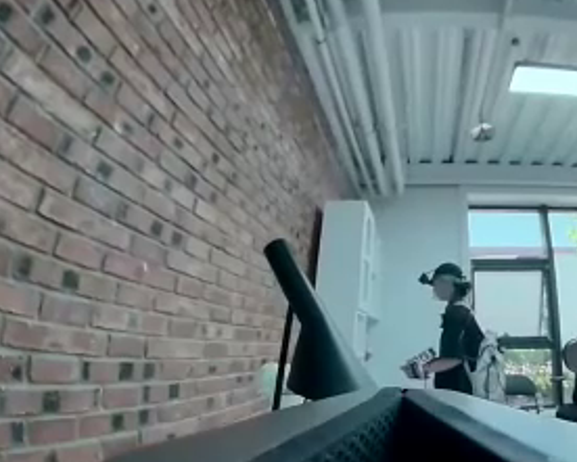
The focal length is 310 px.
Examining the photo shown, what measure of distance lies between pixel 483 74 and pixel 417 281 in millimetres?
1891

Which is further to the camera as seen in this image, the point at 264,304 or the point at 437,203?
the point at 437,203

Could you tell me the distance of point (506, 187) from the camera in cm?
266.8

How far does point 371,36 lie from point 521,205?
2617 millimetres

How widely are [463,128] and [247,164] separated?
2.154 metres

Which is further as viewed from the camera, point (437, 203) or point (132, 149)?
point (437, 203)

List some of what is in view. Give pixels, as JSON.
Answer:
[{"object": "distant lamp", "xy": [314, 343]}]

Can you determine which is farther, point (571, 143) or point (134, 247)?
point (571, 143)

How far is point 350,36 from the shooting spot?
1.474 metres

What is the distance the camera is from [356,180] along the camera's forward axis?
117.55 inches

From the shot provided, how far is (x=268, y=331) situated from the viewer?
4.652 feet

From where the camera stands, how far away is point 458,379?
1.344 metres

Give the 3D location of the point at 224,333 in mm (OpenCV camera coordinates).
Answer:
(-230, 351, 1115)

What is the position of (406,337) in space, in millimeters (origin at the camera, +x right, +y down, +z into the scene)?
(1020, 978, 2618)

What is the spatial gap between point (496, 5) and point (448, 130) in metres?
1.385

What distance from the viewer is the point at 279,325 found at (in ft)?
4.969

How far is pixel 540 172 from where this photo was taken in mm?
2549

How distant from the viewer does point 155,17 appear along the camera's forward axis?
0.760 metres
